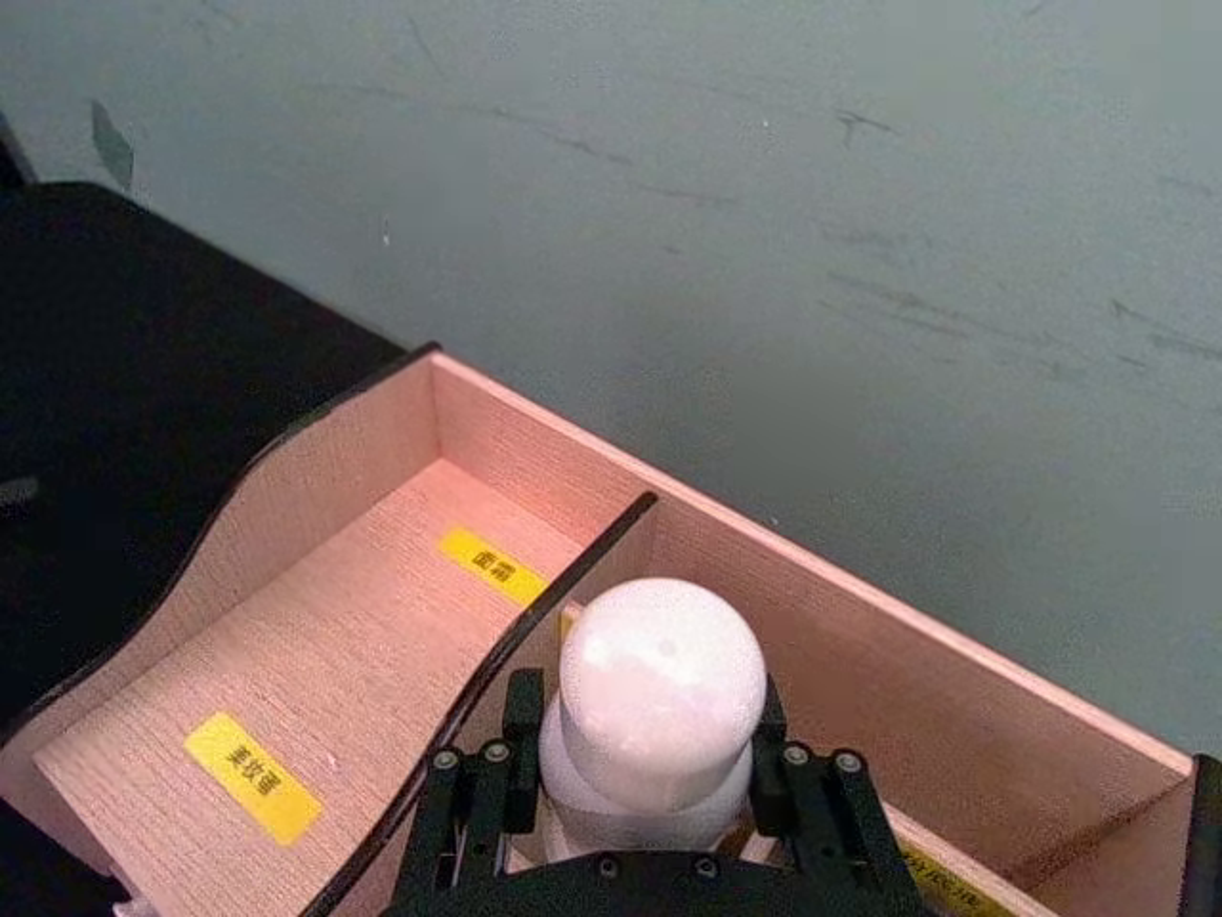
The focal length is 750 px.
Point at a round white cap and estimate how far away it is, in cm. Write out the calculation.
Position in the image: (663, 677)
Edge pixels: (662, 579), (662, 810)
Size in the image = 810 - 579 = 231 px
Real size ≈ 3.8 cm
Distance from the camera = focal length × real size / size in the image = 750 × 3.8 / 231 = 12.3 cm
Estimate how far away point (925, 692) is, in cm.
22.4
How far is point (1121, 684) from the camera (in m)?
0.33
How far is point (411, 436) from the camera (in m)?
0.30
